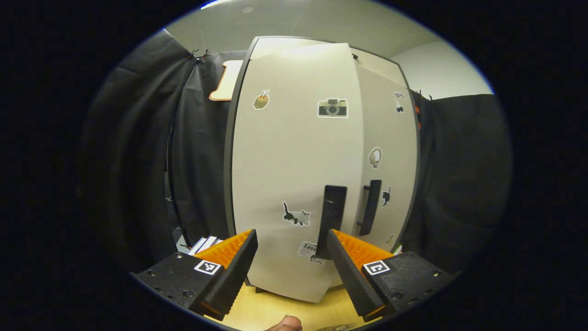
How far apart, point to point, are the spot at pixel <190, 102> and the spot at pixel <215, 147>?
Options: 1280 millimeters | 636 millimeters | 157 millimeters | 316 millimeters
316 millimeters
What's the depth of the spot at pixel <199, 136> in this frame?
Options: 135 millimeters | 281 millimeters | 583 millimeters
583 millimeters
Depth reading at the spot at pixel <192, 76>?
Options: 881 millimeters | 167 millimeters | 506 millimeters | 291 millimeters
506 millimeters
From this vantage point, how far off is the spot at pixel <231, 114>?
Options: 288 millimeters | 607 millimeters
288 millimeters
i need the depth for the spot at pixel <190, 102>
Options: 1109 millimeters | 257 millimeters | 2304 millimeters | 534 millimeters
534 millimeters
